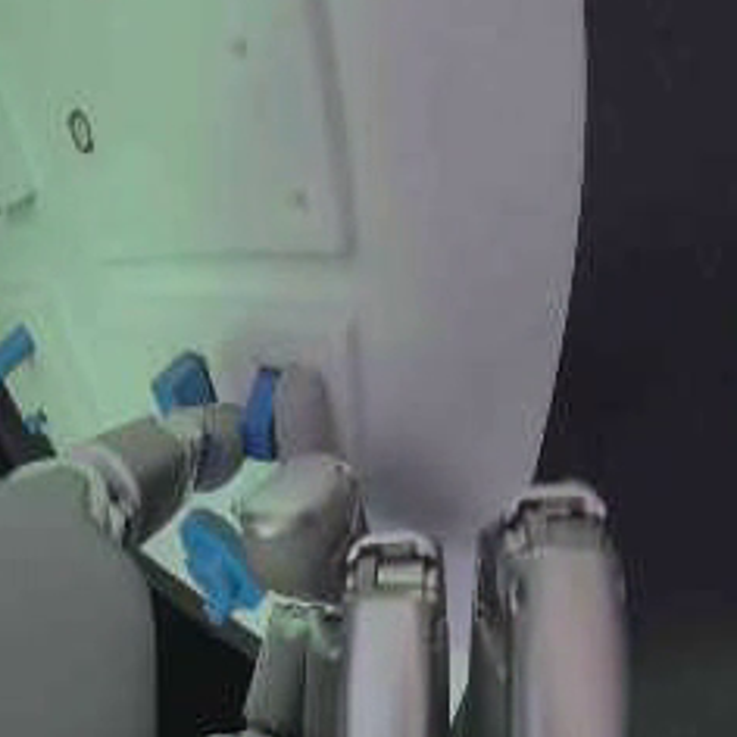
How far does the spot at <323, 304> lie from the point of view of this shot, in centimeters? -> 11.5
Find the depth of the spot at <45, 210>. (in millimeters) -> 147
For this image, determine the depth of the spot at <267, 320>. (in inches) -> 4.9
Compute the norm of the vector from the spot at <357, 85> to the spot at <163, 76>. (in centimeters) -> 5.0
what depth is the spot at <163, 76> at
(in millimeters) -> 95
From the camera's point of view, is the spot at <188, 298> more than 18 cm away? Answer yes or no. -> no
